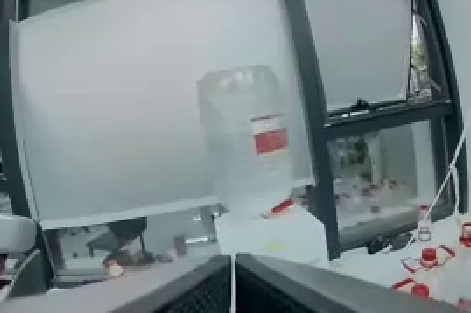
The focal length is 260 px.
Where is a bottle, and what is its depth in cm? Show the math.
Pixel: (240, 100)
Opposite edges: (236, 68), (256, 214)
Size in pixels = √((256 - 236)² + (214 - 68)²) = 147 px
Actual size ≈ 42.1 cm
Depth = focal length · actual size / size in pixels = 260 · 42.1 / 147 = 74.5 cm
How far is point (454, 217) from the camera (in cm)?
128.0
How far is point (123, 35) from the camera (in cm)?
133.1
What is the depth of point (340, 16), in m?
1.415
